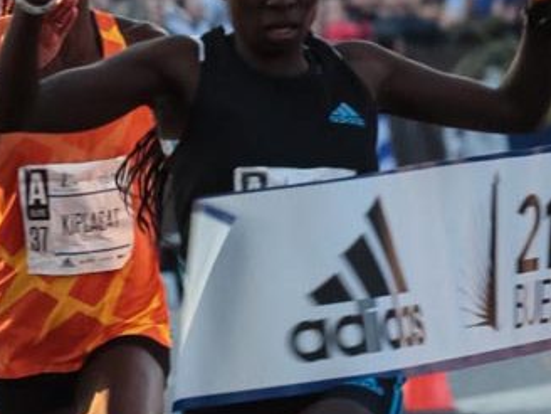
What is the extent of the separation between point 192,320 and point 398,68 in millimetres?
938

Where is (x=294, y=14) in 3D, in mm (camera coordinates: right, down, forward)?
(38, -380, 6117)

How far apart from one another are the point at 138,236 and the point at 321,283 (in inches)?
83.1

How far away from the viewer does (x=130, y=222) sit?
7.94 m

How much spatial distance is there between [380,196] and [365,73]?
54 cm

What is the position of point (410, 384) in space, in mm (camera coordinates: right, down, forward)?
(604, 791, 13857)

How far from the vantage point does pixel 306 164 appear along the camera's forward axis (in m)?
6.13

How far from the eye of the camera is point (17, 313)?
782cm

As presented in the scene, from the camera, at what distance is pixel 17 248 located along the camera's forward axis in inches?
310

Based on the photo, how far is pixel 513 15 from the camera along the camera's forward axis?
951 inches

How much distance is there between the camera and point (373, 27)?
2245cm

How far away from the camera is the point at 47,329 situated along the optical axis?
7.78 meters

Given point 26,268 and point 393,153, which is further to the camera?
point 393,153

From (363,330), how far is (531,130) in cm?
93

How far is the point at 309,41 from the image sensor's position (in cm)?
637

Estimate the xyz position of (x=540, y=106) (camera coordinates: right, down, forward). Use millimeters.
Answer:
(560, -211, 6554)

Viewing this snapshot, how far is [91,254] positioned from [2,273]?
25cm

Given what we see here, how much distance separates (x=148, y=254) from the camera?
7.97 meters

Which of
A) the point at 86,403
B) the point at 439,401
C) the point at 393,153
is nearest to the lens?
the point at 86,403

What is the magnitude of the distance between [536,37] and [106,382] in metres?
1.74

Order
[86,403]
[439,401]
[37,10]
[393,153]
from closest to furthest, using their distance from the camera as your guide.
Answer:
[37,10] < [86,403] < [439,401] < [393,153]

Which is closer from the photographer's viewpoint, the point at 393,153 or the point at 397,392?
the point at 397,392

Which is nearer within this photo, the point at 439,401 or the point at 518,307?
the point at 518,307
